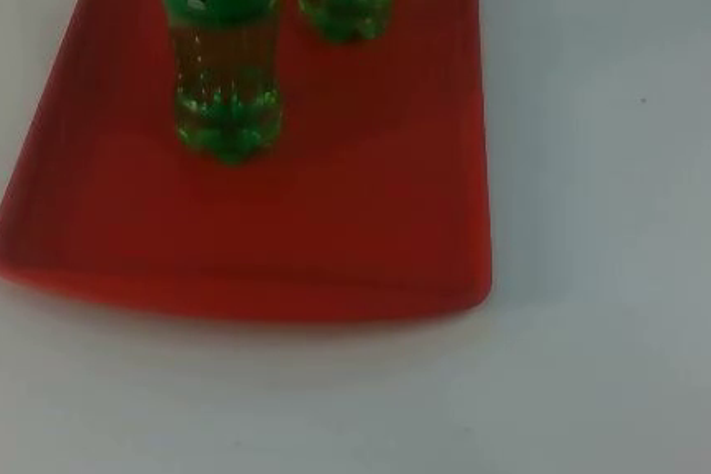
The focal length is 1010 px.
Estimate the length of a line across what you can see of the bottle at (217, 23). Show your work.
Physical size ≈ 5.3 cm
Endpoints: (170, 23), (277, 23)
Size in the image = 277 − 170 = 107 px
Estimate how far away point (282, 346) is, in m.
0.489
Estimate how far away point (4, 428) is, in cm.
45.5
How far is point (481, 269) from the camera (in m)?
0.513
